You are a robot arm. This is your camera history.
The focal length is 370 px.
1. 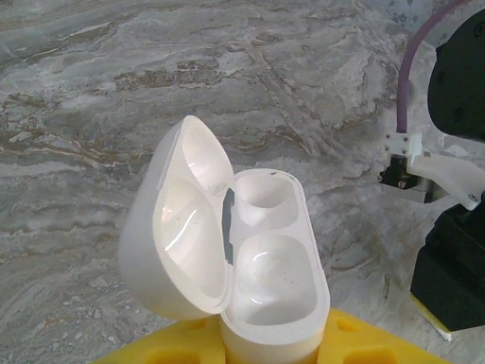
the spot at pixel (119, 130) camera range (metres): 0.34
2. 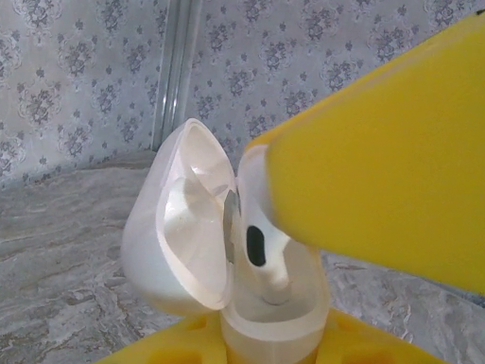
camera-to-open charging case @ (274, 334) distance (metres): 0.06
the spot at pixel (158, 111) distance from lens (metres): 0.75
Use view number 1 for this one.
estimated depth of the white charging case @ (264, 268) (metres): 0.08
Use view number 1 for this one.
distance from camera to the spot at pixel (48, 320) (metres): 0.23
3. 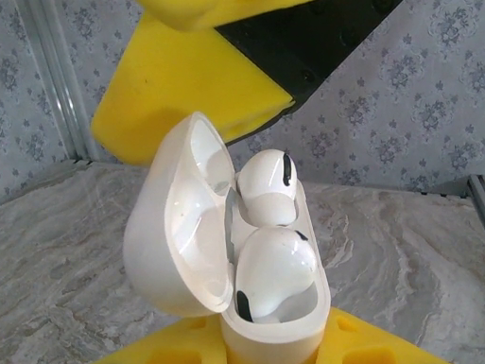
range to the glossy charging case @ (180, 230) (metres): 0.06
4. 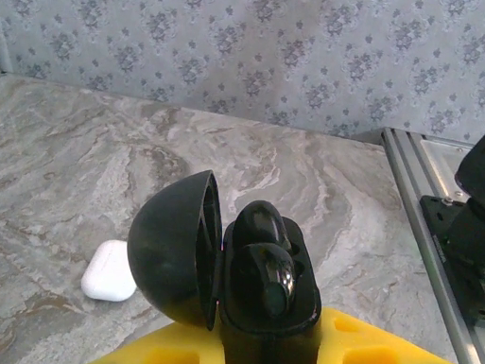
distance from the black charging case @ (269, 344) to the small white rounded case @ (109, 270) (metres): 0.28
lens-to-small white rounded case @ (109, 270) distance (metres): 0.32
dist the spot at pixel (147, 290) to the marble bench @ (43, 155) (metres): 0.46
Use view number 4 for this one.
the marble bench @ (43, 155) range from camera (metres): 0.47
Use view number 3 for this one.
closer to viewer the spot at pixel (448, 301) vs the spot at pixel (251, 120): spot at pixel (251, 120)
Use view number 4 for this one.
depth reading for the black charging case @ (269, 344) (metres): 0.06
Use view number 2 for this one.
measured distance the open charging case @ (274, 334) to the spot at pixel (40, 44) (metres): 0.55
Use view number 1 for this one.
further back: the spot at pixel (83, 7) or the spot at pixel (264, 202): spot at pixel (83, 7)
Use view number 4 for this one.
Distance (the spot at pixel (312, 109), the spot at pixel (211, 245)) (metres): 0.63
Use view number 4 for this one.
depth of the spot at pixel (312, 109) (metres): 0.68
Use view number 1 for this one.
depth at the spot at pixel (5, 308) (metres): 0.23
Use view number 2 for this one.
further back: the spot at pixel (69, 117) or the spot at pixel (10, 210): spot at pixel (69, 117)
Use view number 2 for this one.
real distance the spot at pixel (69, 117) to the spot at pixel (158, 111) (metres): 0.20
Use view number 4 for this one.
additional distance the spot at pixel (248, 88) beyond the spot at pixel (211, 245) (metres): 0.59
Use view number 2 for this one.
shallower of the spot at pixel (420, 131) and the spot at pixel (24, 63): spot at pixel (420, 131)
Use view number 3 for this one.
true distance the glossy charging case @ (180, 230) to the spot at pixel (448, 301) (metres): 0.41
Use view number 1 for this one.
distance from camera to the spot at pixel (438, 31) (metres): 0.66
